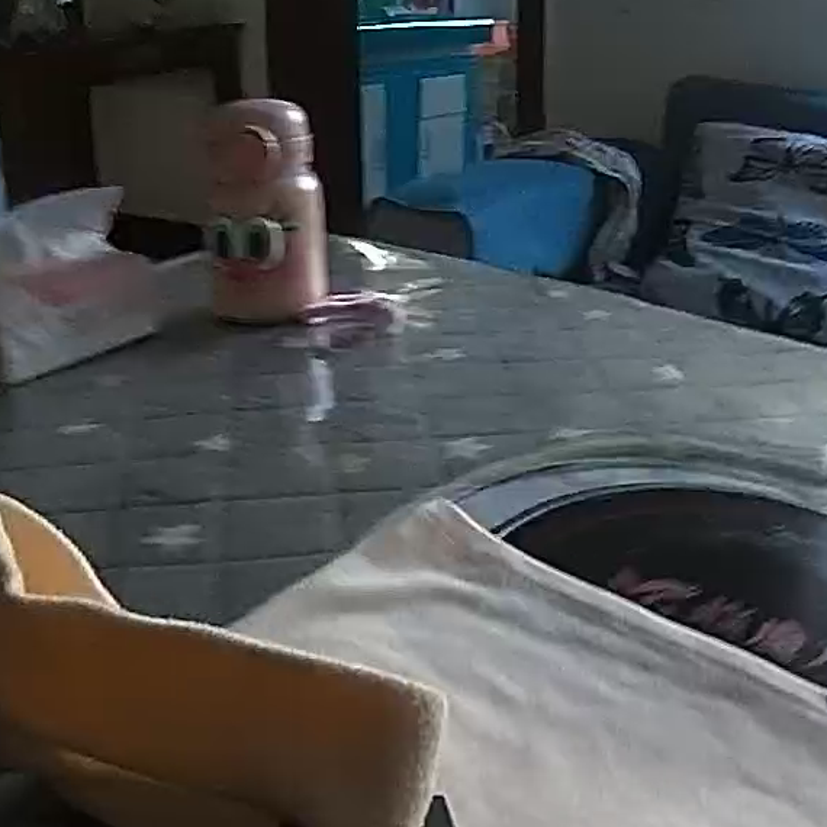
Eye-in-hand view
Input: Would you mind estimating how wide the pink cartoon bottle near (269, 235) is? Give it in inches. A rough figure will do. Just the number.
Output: 3
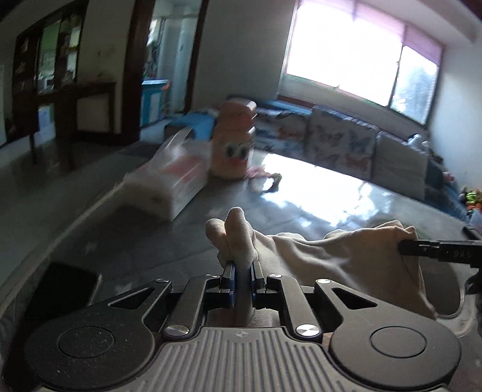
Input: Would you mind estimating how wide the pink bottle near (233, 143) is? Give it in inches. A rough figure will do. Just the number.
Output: 3
